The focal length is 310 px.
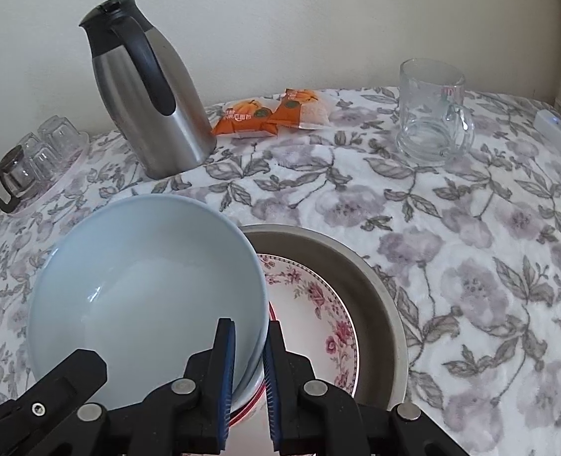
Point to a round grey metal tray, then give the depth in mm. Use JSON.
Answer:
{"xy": [381, 290], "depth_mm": 199}

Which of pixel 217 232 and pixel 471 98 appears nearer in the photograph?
pixel 217 232

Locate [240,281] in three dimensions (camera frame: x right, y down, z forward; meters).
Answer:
(-0.018, 0.024, 0.133)

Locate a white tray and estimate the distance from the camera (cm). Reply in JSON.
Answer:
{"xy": [56, 186], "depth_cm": 49.4}

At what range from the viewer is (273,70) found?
51.7 cm

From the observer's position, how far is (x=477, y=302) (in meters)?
0.232

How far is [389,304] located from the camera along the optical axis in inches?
7.51

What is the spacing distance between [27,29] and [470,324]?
2.983ft

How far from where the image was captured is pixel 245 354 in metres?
0.121

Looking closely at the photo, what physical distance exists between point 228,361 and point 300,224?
0.803ft

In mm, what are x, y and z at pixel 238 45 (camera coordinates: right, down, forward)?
(-65, -333, 479)

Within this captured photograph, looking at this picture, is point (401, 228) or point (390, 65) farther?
point (390, 65)

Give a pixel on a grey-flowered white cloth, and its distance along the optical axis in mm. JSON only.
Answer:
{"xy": [488, 275], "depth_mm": 244}

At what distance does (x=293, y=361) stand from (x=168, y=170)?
0.389 m

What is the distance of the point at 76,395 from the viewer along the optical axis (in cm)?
8.3

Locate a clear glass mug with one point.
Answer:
(433, 116)

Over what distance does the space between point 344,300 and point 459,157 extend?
276 mm

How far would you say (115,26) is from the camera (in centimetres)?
24.5

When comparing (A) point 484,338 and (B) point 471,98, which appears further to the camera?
(B) point 471,98

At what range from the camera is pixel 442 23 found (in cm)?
39.8

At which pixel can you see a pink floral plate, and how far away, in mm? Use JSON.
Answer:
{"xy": [319, 300], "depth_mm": 218}

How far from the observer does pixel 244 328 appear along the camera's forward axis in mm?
128
